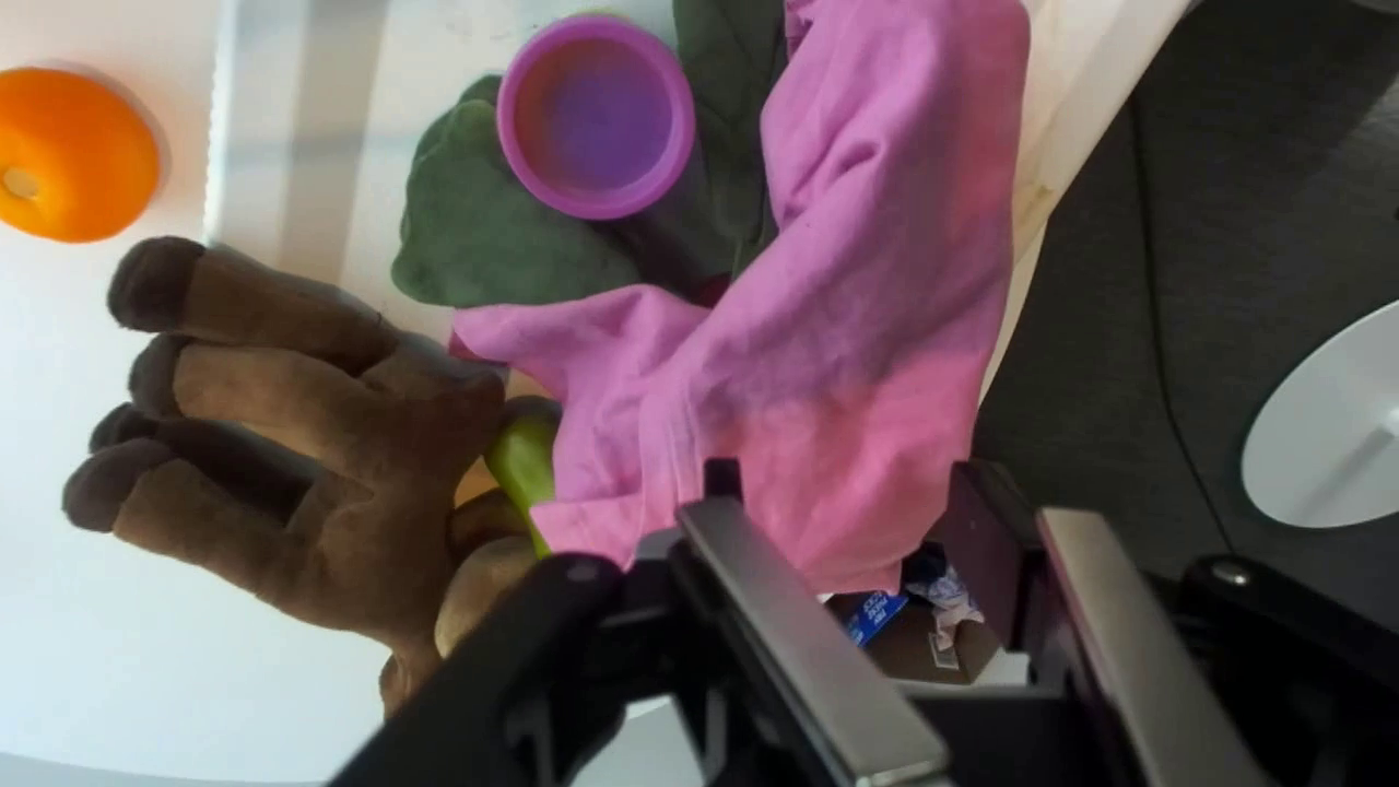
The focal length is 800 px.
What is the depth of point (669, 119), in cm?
21.2
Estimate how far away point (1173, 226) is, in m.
1.243
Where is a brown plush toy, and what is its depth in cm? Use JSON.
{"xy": [340, 437], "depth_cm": 26.1}
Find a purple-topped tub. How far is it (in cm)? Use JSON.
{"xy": [596, 114], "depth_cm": 21.2}
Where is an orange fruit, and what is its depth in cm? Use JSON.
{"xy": [78, 154], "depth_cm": 35.5}
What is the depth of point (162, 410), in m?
0.261
